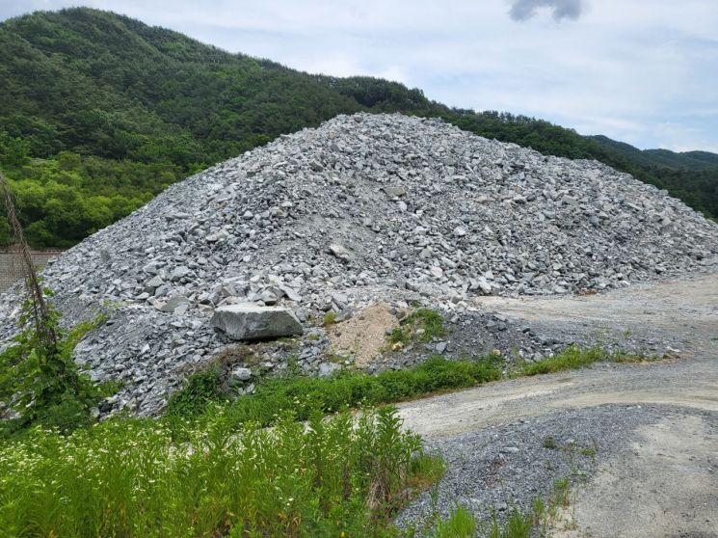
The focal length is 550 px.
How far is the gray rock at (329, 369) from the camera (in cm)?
960.9
